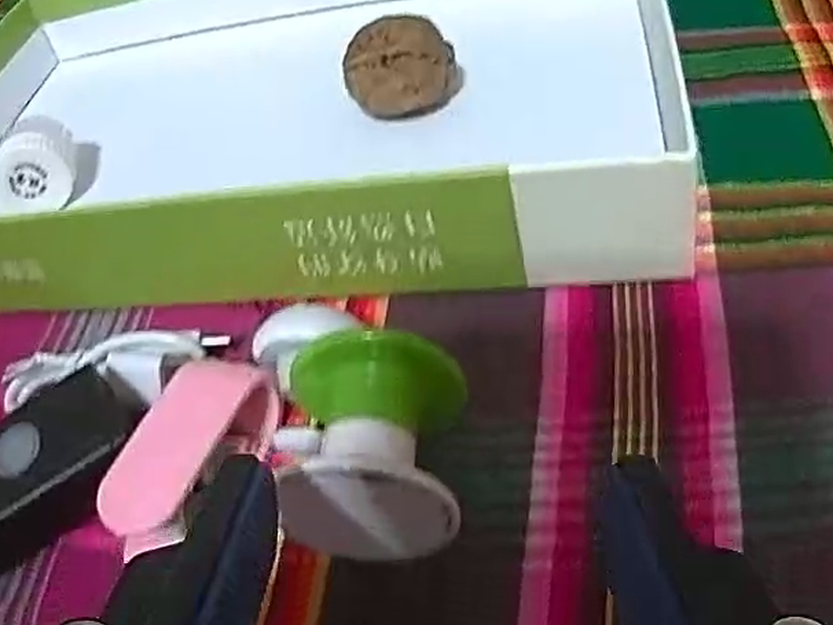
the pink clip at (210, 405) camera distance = 15.7 cm.
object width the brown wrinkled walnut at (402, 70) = 3.1 cm.
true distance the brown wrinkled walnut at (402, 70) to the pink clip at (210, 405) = 11.2 cm.
